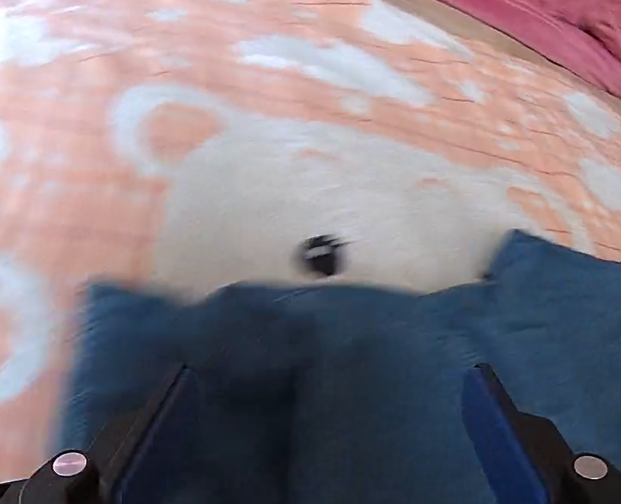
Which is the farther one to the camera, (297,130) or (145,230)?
(297,130)

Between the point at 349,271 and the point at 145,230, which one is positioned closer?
the point at 145,230

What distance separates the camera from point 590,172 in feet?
1.396

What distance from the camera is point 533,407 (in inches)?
7.74

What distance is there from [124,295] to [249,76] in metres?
0.237

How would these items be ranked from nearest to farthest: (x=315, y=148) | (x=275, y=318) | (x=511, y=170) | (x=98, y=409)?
(x=98, y=409) < (x=275, y=318) < (x=315, y=148) < (x=511, y=170)

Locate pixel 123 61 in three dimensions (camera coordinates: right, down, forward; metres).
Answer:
(-0.146, -0.148, 0.322)

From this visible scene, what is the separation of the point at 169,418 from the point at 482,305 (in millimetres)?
185

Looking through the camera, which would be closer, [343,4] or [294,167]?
[294,167]

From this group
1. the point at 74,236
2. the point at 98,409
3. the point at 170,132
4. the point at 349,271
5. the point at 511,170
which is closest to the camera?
the point at 98,409

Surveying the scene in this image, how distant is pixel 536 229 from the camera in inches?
13.05

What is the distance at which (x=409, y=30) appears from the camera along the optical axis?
476 mm

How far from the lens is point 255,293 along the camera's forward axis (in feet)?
0.638

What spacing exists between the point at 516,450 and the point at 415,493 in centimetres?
8.9

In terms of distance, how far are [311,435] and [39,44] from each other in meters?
0.357

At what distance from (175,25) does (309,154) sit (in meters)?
0.198

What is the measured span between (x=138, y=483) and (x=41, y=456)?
0.112m

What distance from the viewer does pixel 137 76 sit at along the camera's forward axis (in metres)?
0.313

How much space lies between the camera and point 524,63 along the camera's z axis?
1.873 feet

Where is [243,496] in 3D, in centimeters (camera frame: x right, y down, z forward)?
(-2.2, 8.0, 13.8)

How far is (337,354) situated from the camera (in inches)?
7.05

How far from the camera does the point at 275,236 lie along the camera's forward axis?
25.6 cm

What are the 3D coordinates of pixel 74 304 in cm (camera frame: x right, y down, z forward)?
(-10.7, 2.3, 19.3)
